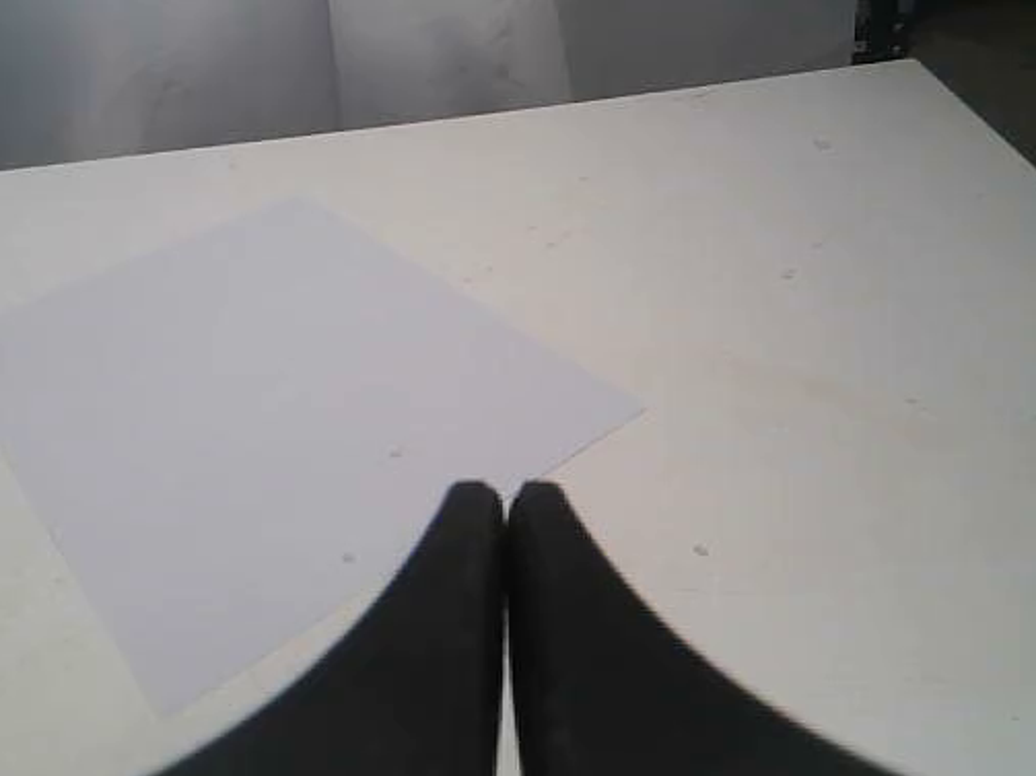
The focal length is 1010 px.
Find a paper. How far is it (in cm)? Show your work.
Pixel: (237, 416)
Edge pixels: (51, 532), (452, 291)
Apparent size = √((452 - 51)² + (532 - 291)²) = 468 px
Actual size ≈ 20.6 cm
Distance from the camera = focal length · actual size / apparent size = 1010 · 20.6 / 468 = 44.5 cm
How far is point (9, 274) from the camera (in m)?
0.549
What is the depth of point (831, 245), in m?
0.496
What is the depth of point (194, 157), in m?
0.659
